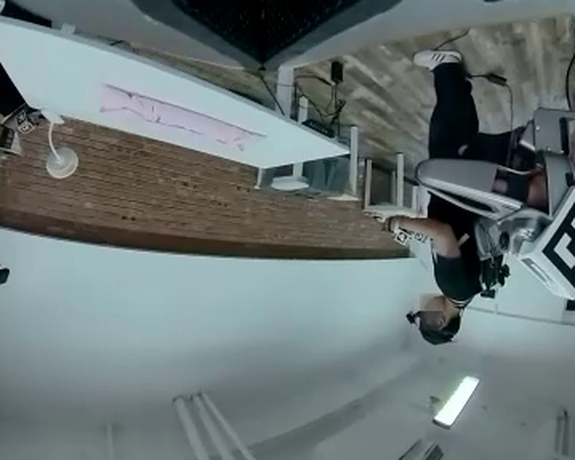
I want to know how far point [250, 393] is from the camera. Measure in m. approximately 2.38 meters
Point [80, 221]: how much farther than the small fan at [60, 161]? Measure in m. approximately 0.69 meters
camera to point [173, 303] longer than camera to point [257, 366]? no
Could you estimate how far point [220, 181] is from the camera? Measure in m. approximately 2.12 meters
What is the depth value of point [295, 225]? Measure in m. approximately 2.69 meters
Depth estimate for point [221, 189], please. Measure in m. approximately 2.14 meters
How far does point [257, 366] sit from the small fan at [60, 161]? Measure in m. approximately 2.45 meters
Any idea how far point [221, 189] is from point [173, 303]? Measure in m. approximately 1.08 meters
